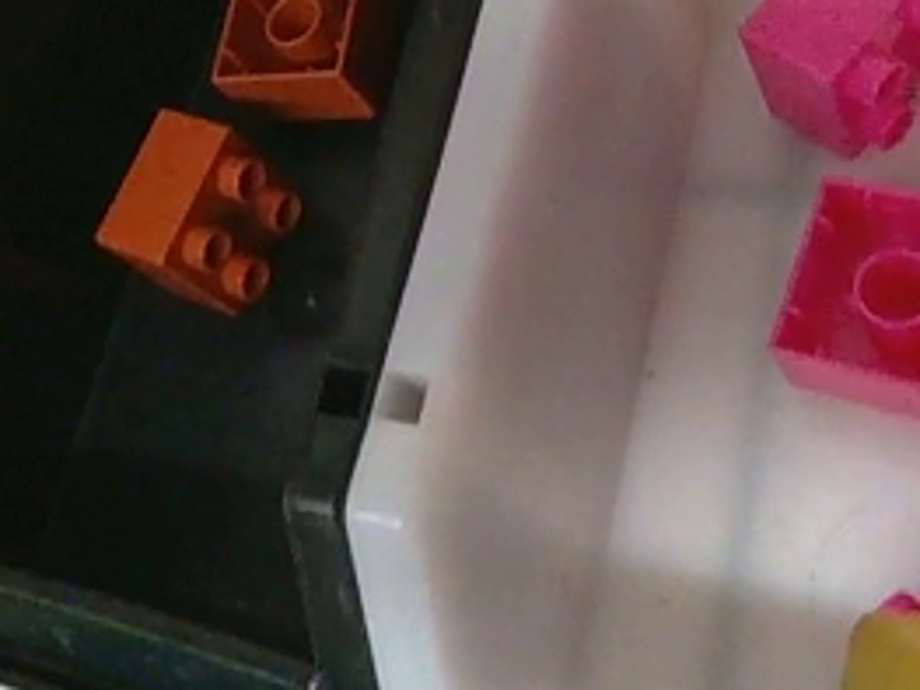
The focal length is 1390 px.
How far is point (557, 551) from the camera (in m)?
0.218
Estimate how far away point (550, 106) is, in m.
0.202
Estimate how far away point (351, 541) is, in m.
0.184
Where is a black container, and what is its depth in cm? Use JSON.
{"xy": [82, 474], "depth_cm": 29.8}
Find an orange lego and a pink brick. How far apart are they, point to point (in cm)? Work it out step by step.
Orange lego: pixel (197, 211), depth ~ 27.7 cm
Pink brick: pixel (904, 278), depth ~ 21.9 cm
Offset in the image plane ~ 11.8 cm
Depth offset = 27.7 - 21.9 = 5.8 cm
Distance = sqrt(offset in the image plane**2 + depth offset**2) = sqrt(11.8**2 + 5.8**2) = 13.1 cm
